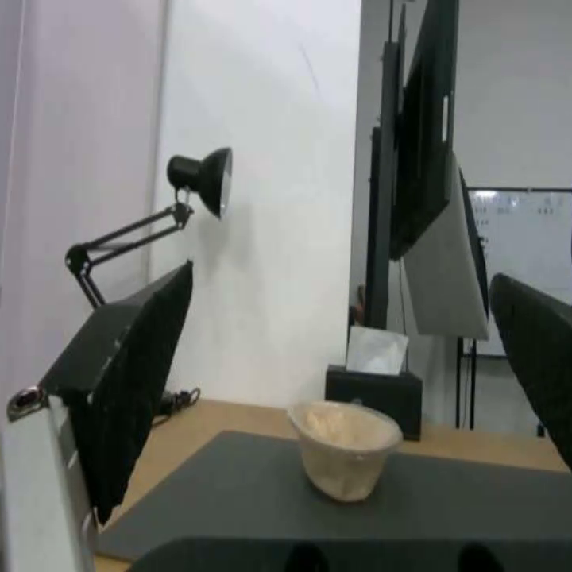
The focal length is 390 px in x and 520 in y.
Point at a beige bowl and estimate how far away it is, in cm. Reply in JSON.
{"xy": [346, 455], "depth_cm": 46.2}
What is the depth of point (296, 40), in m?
1.02
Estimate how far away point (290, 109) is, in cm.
101.3
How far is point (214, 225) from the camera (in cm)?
102.0
